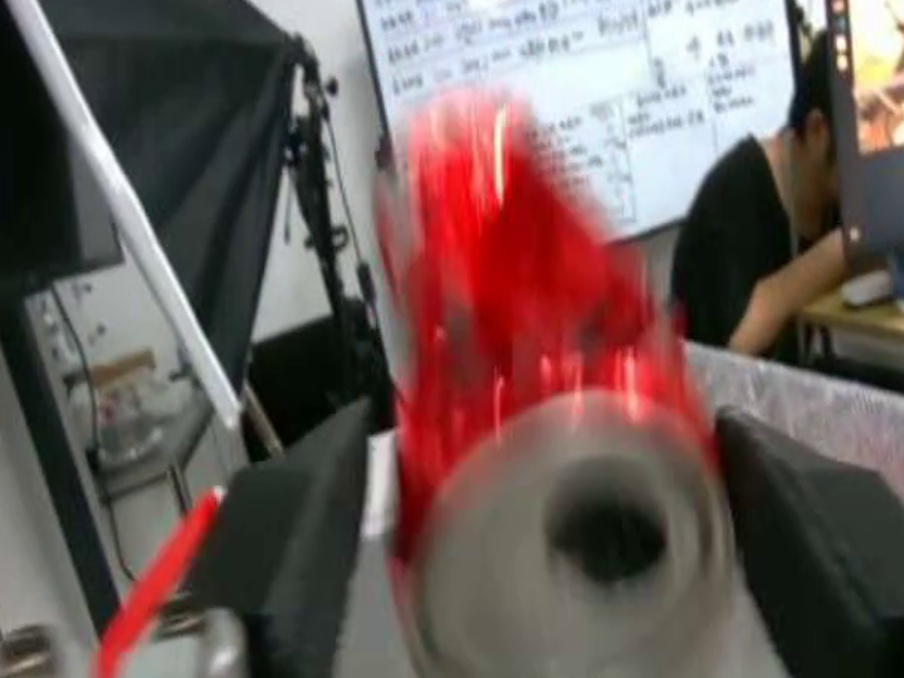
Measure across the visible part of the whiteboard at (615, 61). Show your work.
Physical size ≈ 141.8 cm
Edge pixels: (377, 89), (790, 41)
Size in pixels = √((790 − 377)² + (89 − 41)²) = 416 px
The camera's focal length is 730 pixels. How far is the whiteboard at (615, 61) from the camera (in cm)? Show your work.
Depth = focal length × physical size ÷ size in pixels = 730 × 141.8 ÷ 416 = 248.8 cm
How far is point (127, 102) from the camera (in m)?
1.025
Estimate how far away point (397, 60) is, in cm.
224.6
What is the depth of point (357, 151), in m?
2.355
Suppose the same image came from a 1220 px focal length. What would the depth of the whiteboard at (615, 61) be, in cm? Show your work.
Depth = focal length × physical size ÷ size in pixels = 1220 × 141.8 ÷ 416 = 415.9 cm
